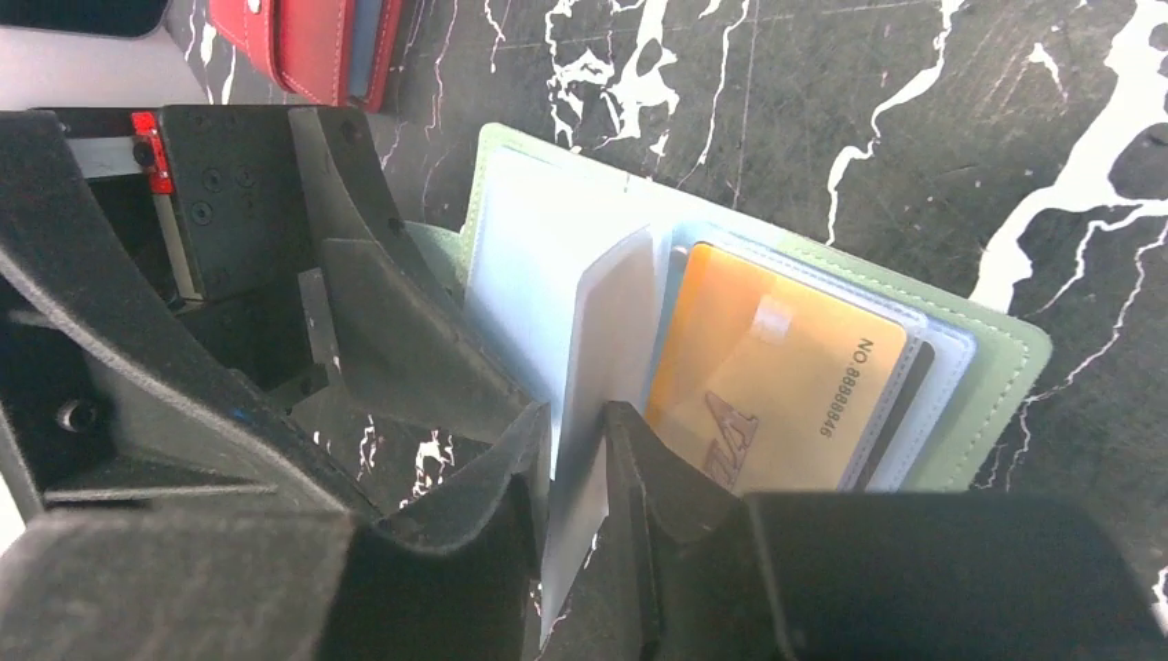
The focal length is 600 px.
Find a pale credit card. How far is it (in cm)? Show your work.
Location: (776, 365)
Edge pixels: (664, 344), (865, 428)
Apparent size = √((865 − 664)² + (428 − 344)²) = 218 px
Physical size ≈ 5.0 cm
Distance from the camera = focal length × physical size / apparent size = 600 × 5.0 / 218 = 13.8 cm
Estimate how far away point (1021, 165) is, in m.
0.112
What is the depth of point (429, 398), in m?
0.191
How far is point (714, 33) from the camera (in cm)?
14.4
